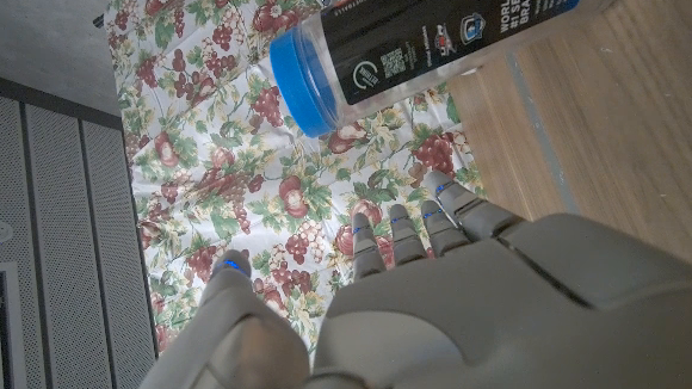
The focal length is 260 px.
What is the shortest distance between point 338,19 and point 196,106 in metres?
0.687

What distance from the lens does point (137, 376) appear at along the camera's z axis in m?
1.116

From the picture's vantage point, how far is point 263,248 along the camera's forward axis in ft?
2.078

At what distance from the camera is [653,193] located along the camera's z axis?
0.511 feet

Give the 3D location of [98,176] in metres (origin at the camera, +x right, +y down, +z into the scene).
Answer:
(-1.186, -0.080, 1.252)

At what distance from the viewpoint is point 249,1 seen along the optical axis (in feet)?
2.285

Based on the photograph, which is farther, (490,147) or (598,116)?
(490,147)

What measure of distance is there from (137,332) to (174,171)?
89.6 centimetres

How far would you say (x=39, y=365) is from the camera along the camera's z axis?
898 mm

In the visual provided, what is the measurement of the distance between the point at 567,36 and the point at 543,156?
0.361 ft

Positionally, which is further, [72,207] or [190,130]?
[72,207]

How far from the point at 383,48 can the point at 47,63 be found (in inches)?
62.60

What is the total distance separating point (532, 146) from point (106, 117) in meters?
1.847

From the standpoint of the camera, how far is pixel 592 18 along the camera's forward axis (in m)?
0.160

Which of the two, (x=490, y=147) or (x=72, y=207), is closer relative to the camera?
(x=490, y=147)

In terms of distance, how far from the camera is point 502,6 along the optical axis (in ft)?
0.440

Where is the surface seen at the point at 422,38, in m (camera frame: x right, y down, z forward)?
(0.040, -0.075, 0.142)

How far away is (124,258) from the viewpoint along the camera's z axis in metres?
1.218

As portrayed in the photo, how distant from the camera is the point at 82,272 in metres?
1.079

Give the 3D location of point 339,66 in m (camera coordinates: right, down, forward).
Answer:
(-0.004, -0.067, 0.152)

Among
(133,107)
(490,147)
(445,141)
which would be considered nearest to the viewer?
(490,147)

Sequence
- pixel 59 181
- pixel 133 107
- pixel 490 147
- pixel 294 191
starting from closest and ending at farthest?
pixel 490 147
pixel 294 191
pixel 133 107
pixel 59 181

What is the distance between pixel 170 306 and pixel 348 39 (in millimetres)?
774
